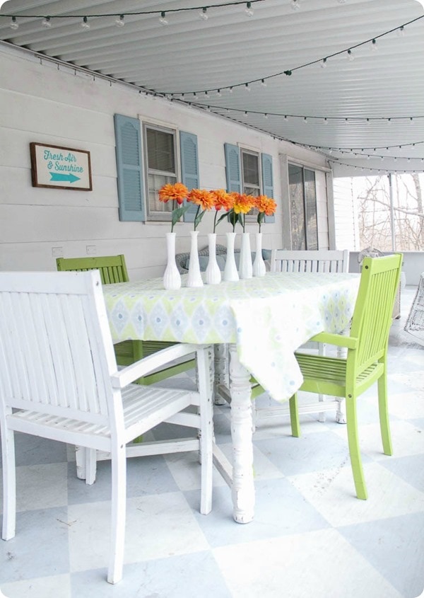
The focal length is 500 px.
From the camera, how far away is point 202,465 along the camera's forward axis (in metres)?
1.89

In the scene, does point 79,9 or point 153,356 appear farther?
point 79,9

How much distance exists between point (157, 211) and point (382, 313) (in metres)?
3.46

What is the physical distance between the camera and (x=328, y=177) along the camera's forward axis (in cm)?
991

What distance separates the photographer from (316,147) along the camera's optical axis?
8.56 m

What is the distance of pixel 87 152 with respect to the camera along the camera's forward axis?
170 inches

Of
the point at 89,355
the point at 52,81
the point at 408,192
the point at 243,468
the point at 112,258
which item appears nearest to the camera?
the point at 89,355

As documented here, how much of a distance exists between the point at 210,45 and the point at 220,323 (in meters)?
2.85

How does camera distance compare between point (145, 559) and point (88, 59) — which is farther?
point (88, 59)

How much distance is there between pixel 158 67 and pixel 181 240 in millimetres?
1878

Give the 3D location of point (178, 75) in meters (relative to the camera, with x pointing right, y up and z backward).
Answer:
(-0.30, 2.01, -4.46)

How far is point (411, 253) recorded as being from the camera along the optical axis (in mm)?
9891

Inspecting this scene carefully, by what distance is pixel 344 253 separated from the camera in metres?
3.03

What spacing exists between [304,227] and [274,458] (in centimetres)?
696

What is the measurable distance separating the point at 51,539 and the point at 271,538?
762 millimetres

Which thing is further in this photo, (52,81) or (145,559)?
(52,81)

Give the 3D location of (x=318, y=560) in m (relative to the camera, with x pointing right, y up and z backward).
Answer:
(0.33, -0.82, -1.55)

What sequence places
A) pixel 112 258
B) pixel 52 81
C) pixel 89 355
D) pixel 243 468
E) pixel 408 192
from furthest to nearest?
1. pixel 408 192
2. pixel 52 81
3. pixel 112 258
4. pixel 243 468
5. pixel 89 355

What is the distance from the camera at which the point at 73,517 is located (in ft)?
6.12

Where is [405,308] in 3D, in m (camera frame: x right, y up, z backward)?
(2.52, -0.13, -6.46)

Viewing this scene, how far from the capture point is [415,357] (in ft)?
13.2

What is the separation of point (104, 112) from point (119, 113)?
0.67 feet

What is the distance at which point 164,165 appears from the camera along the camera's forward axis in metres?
5.30
